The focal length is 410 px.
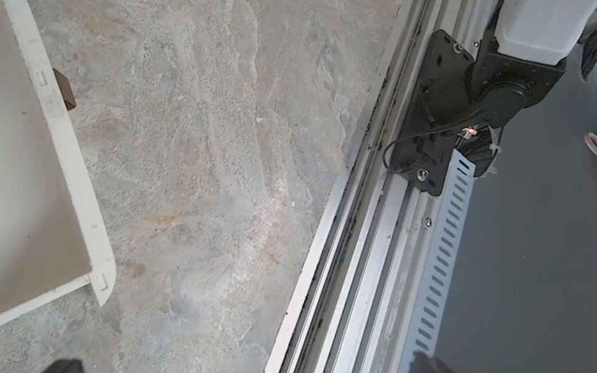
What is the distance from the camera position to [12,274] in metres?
0.27

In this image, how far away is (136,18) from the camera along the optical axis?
0.34 meters

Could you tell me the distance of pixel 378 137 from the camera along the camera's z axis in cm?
47.7

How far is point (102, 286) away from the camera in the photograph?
0.24 metres

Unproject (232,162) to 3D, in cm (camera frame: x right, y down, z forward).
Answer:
(-6.3, -2.1, 38.0)

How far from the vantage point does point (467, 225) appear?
519 millimetres

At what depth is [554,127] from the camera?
648 mm

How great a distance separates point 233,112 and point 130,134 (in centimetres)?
9.9

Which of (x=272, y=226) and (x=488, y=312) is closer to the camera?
(x=272, y=226)

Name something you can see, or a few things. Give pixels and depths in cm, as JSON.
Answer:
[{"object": "drawer", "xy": [32, 57], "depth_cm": 23.4}]

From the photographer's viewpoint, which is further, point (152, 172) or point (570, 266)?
point (570, 266)

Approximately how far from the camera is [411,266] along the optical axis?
0.47 m

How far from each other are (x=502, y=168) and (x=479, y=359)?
0.22 meters

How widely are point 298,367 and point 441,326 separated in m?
0.17

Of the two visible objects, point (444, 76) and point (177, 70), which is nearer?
point (177, 70)

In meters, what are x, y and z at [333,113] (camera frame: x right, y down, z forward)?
(0.035, -0.075, 0.449)

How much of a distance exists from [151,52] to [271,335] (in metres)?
0.26

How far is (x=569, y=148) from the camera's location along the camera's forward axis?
0.66 metres
